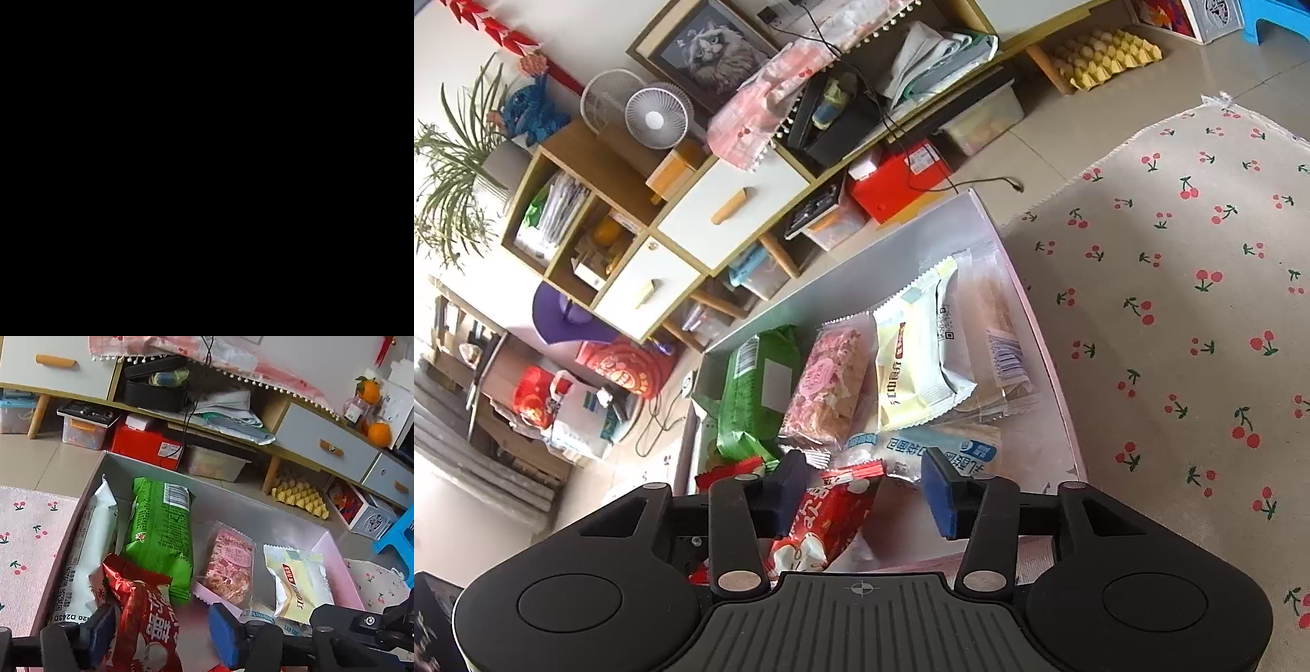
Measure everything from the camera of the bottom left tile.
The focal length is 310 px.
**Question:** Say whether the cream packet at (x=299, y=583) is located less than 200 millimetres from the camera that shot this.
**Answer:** No.

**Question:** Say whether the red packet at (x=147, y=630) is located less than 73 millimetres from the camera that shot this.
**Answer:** No.

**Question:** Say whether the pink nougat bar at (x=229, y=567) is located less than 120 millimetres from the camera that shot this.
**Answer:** No.

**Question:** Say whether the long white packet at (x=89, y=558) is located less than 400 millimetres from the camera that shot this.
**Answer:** Yes.

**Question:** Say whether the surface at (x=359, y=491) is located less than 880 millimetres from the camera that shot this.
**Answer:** No.

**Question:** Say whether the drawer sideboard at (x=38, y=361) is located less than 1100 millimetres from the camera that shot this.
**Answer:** Yes.

